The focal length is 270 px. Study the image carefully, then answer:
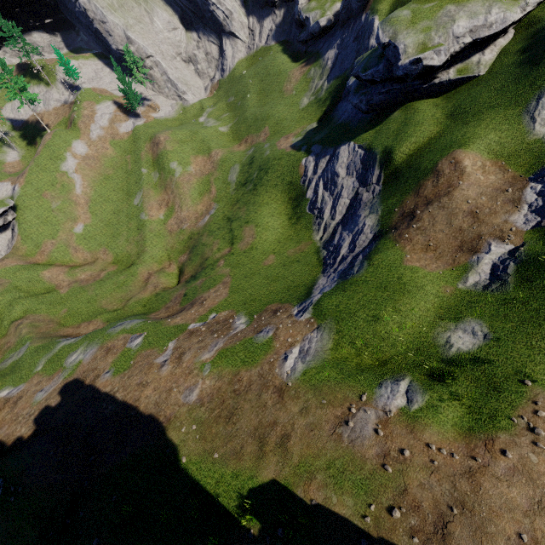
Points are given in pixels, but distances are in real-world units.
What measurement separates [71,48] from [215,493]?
102023mm

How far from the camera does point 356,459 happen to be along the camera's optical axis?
13312mm

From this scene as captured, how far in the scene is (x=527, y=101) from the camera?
20859 millimetres

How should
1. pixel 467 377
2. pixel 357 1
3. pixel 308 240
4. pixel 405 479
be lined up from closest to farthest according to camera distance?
pixel 405 479 → pixel 467 377 → pixel 308 240 → pixel 357 1

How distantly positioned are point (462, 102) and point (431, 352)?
76.0 feet

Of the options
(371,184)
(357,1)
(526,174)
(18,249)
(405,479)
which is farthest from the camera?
(18,249)

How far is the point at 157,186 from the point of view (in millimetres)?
50812

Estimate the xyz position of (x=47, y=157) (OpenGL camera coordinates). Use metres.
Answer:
(-43.24, 21.99, -52.31)

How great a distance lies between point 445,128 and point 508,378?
22.0m

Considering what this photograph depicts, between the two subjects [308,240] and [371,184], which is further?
[308,240]

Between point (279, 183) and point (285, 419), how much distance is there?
3219 centimetres

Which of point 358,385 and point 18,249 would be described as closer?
point 358,385

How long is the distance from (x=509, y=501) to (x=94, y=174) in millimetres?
67652

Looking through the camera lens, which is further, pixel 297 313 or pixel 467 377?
pixel 297 313

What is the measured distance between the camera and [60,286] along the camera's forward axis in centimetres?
4162

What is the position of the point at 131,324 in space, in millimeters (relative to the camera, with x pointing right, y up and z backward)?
(-15007, -5576, -29016)

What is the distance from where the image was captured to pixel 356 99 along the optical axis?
33344 mm

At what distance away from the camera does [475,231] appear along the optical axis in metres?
19.5

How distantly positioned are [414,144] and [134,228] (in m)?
44.2

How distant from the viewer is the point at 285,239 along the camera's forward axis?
35.3 m

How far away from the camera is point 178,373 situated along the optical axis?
2184 centimetres

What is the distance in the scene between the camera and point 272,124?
159 ft

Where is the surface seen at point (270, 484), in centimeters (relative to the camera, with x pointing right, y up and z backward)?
(-11, -1088, -1402)
